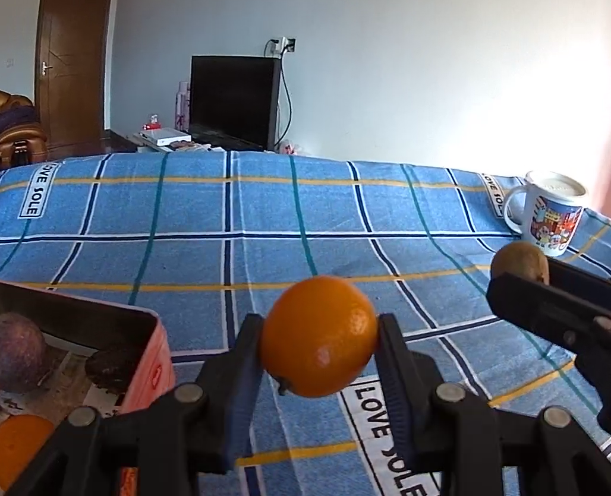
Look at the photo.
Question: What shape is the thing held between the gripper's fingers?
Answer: Round, like a ball

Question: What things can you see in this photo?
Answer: I can see a gripper, fruit, a box, a mug, a patterned cloth, a television, a wooden door and part of a brown chair.

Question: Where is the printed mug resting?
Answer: It is on the blue checked cloth.

Question: Please tell me the depth of the point at pixel (149, 349) as seen from the camera. (Unit: centimeters) Leave out the unit.
Answer: 16.2

Question: Are the camera and the surface at (394, 241) more than 30 centimetres apart? True or false?
Answer: True.

